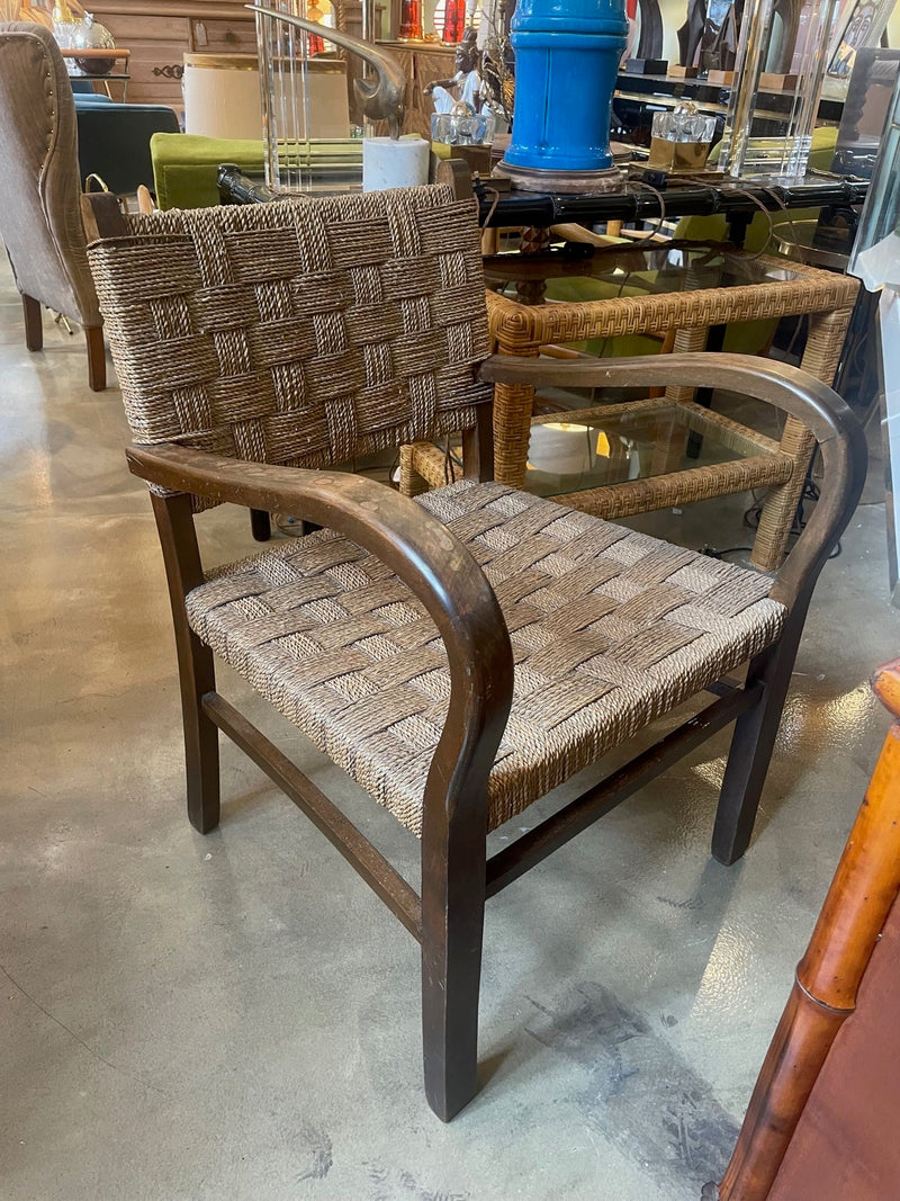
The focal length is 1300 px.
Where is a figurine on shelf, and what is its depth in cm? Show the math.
Location: (460, 79)
Edges: (447, 111), (477, 35)
Span in pixels = sqrt((477 - 447)**2 + (111 - 35)**2) = 82 px
True span ~ 15.5 cm
Depth = focal length * true span / span in pixels = 1300 * 15.5 / 82 = 245.7 cm
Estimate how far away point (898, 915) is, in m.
0.98
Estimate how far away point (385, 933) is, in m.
1.55
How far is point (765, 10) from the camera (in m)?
2.21
